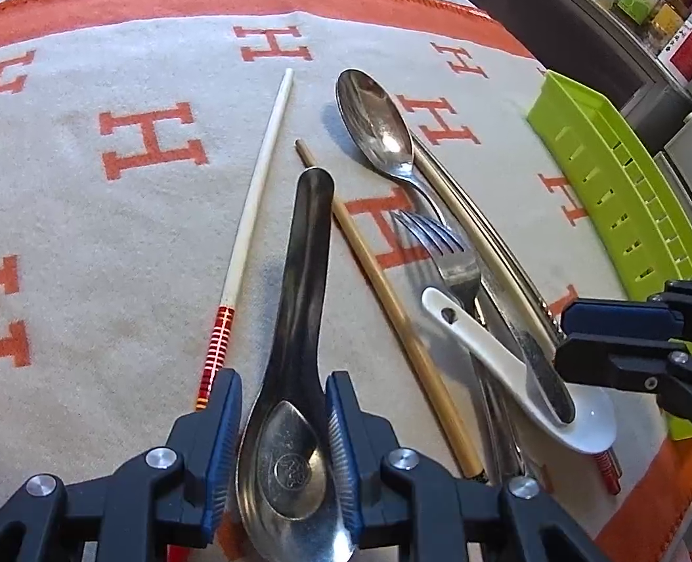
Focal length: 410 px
1. Need to know how much deeper point (458,107) is than point (282,518). Roughly is fine. Say it as you would aloud.
six inches
2. What's the depth to point (499,520)? Roughly is fine. Say it as you would aloud.
three inches
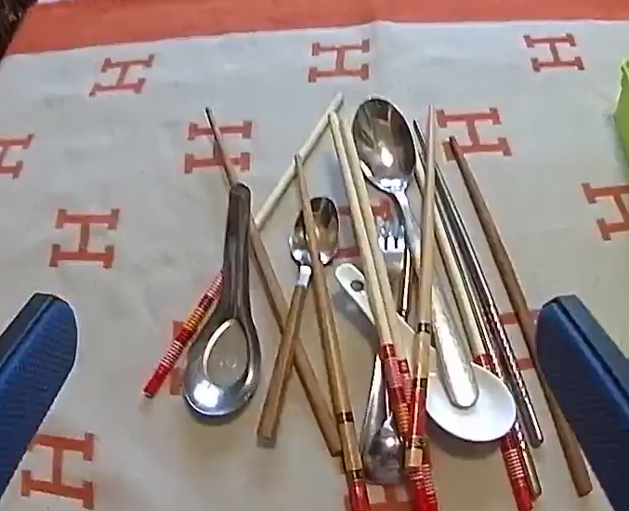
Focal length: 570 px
3. Need to know how much deeper point (314,23) is than point (298,237). Roughly is fine. Say it as you would aloud.
four inches
4. What's the depth to point (163,477)? Roughly is fine. Say it as you would aloud.
eleven inches
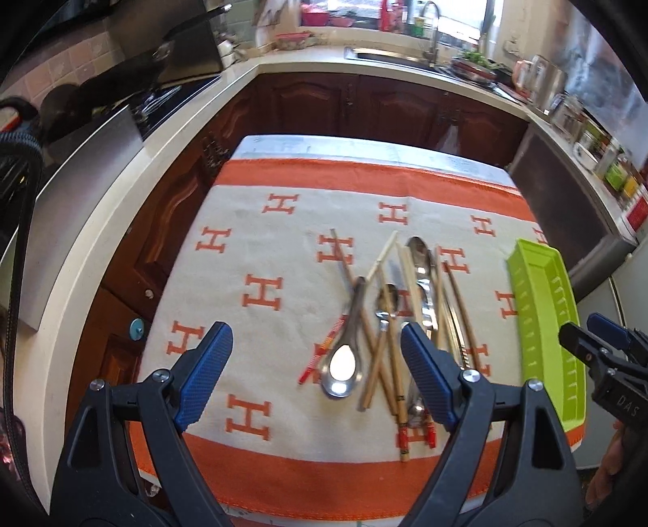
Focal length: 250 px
5. Need to know how much deeper point (428,85) is than point (141,87). Roughly is fine. Say it as you would aloud.
ten inches
6. What's the depth to point (376,145)? Roughly is fine. Say it as you would aloud.
twenty inches
